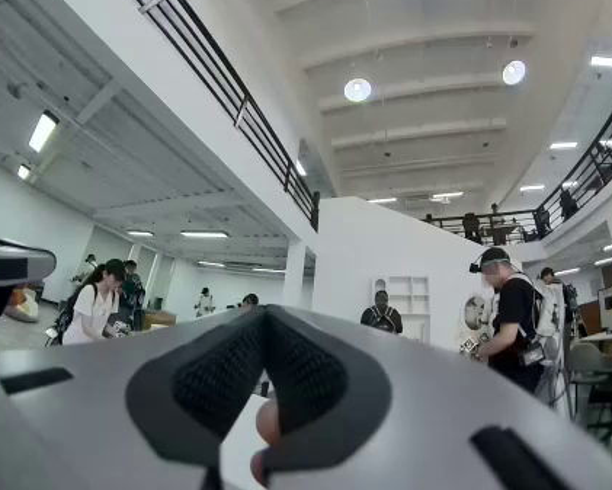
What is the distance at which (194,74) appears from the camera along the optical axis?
1457 millimetres

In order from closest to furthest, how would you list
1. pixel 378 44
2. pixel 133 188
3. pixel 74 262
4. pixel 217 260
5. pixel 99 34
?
pixel 99 34
pixel 133 188
pixel 378 44
pixel 74 262
pixel 217 260

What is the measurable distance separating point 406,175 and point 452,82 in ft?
13.186

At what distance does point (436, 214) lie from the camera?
888.3cm

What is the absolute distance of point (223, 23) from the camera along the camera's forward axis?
6.539 feet

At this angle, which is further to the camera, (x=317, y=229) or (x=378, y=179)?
(x=378, y=179)

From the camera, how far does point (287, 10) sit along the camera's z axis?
294.1cm

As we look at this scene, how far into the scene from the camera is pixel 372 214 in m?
4.783

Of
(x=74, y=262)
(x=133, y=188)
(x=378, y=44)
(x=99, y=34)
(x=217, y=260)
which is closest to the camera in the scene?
(x=99, y=34)

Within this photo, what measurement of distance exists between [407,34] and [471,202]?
746.0cm

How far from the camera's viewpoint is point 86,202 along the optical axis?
388.2cm

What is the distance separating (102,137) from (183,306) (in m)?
7.269

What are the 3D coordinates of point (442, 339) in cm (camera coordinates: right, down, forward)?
(239.4, 170.3, 363.4)

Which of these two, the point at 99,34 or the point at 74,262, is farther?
the point at 74,262

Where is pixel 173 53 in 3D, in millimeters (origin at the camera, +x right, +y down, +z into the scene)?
(-1074, -1587, 1180)

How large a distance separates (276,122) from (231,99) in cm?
160.3

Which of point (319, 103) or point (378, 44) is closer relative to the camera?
point (378, 44)

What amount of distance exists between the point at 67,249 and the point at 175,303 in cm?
430.7

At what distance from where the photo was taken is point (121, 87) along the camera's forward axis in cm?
104.5

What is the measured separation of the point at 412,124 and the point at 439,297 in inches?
198.08

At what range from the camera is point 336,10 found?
2.960 meters

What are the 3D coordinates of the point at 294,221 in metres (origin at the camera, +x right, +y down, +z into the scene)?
(-0.190, -0.387, 3.699)

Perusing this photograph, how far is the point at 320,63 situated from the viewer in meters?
4.067
